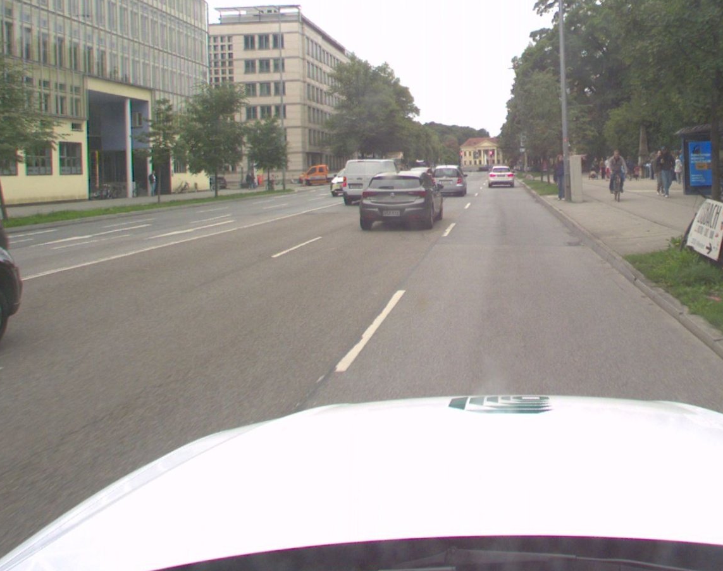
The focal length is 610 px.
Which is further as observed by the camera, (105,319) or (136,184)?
(136,184)

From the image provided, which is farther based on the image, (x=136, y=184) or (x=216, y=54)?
(x=216, y=54)

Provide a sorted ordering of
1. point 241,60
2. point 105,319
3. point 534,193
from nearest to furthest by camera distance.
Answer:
point 105,319, point 534,193, point 241,60

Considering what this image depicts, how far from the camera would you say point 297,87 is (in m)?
80.0

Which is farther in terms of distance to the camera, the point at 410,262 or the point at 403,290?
the point at 410,262

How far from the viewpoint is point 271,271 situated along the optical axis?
373 inches

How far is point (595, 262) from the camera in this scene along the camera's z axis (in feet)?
30.3

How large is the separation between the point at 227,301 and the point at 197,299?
0.43m

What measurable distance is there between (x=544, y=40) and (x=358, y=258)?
59.2 m

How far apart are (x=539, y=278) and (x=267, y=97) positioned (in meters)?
78.1

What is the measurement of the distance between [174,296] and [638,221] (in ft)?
32.1

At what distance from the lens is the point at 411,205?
14124 millimetres

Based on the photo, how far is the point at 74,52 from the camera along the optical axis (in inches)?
1565

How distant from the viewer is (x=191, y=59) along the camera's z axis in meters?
52.6

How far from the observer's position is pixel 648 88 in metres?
7.09

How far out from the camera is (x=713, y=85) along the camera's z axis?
6897 millimetres

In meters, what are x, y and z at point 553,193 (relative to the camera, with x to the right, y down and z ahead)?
(8.41, -3.85, 25.72)

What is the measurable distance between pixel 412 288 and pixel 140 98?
144 ft

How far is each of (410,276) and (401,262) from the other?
123 cm

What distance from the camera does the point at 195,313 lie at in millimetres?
7076

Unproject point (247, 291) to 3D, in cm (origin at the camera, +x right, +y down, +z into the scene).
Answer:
(-132, 3, 816)

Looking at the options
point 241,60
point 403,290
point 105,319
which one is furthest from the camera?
point 241,60

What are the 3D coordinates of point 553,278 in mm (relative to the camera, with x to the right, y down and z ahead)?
(2568, -57, 8019)
